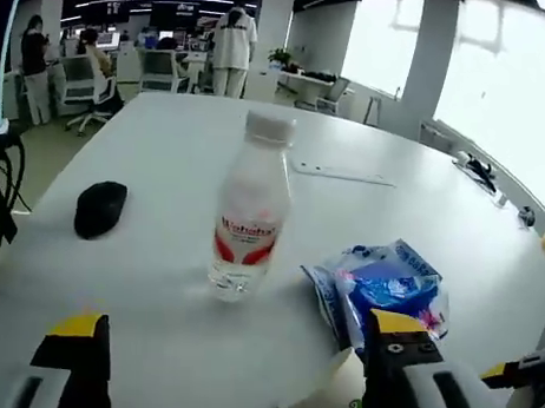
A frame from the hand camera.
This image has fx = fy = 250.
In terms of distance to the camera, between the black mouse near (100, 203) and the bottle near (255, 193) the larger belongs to the black mouse.
